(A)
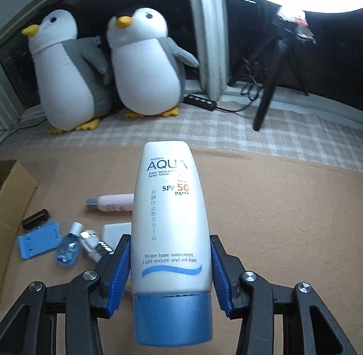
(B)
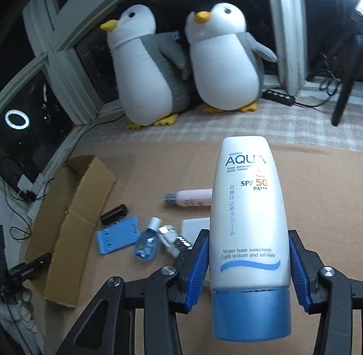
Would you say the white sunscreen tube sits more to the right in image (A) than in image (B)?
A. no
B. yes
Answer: A.
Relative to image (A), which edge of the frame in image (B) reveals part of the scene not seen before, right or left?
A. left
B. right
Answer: A.
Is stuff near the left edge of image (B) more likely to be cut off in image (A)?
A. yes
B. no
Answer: A.
